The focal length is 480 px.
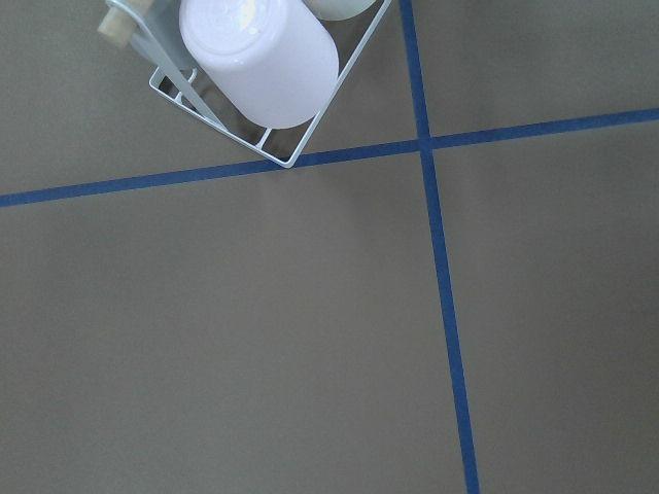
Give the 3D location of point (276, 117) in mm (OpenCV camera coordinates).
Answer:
(-33, -81, 294)

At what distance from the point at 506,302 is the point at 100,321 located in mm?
327

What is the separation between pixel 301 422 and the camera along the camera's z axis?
378 mm

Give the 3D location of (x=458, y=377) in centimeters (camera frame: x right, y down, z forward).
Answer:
(10.0, 9.9, 37.3)

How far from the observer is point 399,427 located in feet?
1.224

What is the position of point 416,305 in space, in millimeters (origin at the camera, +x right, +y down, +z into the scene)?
(68, 44, 378)

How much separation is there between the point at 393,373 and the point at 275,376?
94 mm

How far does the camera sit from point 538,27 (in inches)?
15.23

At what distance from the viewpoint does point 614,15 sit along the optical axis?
0.384 m

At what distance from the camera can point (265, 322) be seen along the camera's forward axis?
1.262 ft

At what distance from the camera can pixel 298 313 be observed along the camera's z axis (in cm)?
38.4

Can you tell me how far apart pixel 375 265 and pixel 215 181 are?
5.80 inches

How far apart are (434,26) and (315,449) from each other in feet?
1.160

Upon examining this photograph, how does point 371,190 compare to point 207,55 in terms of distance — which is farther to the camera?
point 371,190

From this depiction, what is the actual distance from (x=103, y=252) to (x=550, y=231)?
0.361m

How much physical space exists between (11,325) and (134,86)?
224 mm

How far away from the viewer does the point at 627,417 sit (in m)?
0.364

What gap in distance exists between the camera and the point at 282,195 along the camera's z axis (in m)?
0.390

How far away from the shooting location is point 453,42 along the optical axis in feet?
1.280

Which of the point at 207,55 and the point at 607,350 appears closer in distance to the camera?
the point at 207,55
